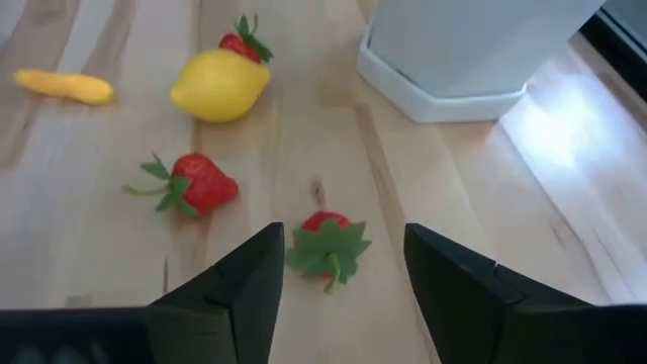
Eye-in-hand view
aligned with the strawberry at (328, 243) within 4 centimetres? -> yes
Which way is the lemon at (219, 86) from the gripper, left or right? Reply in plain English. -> To center on the lemon at (219, 86), the arm must translate left.
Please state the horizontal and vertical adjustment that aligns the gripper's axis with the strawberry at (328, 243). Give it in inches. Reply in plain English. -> To center the strawberry at (328, 243) on the tool axis, the gripper moves 0.3 inches left and 0.9 inches down.
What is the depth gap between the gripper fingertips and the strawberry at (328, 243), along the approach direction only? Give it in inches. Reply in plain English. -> Along the gripper's pointing direction, the strawberry at (328, 243) lies ahead of the fingertips by 1.4 inches.
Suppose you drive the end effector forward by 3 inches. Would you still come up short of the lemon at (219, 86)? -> yes
